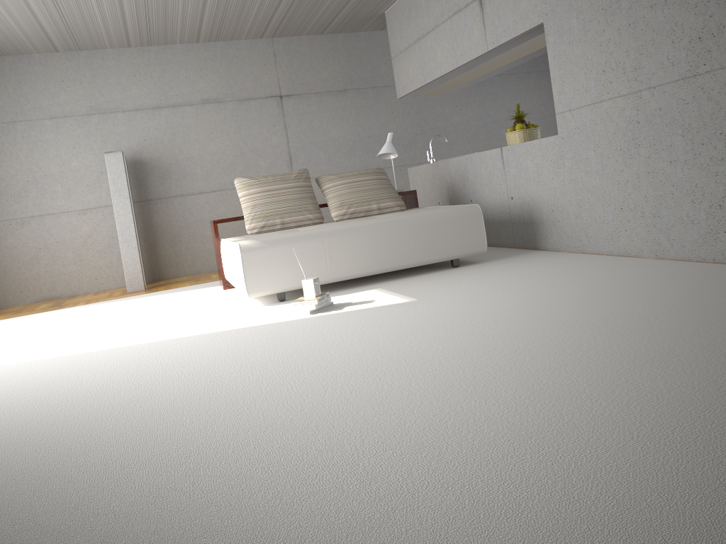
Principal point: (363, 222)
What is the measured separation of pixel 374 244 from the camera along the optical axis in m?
5.18

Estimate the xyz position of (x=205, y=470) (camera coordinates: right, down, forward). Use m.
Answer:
(-0.48, 0.76, 1.91)

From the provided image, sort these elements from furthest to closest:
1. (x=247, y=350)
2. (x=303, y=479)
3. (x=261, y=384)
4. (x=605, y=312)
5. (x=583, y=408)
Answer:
(x=247, y=350) > (x=605, y=312) > (x=261, y=384) > (x=583, y=408) > (x=303, y=479)

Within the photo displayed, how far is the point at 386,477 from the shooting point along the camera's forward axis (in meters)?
1.69

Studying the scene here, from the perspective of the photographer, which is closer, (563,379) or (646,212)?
(563,379)

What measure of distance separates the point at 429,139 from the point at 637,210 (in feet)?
17.5

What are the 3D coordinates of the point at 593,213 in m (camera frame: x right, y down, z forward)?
(1.85, -0.07, 5.04)

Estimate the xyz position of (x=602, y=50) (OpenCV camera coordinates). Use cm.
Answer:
(178, -127, 465)

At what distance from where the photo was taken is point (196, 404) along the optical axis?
2.61 m

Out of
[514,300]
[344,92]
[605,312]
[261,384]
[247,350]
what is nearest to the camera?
[261,384]

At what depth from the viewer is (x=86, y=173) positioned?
8.19m

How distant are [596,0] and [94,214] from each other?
21.5 ft

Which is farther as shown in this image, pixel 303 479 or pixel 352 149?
pixel 352 149

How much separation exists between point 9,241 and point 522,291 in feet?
22.1

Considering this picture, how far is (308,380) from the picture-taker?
272 cm

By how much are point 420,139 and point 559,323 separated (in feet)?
22.3

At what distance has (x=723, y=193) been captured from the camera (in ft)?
12.6

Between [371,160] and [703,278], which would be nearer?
[703,278]

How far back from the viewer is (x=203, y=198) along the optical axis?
863 centimetres

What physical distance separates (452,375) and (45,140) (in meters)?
7.30

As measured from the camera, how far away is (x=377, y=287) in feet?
16.4

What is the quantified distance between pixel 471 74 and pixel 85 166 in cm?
506

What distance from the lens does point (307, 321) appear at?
4.05m
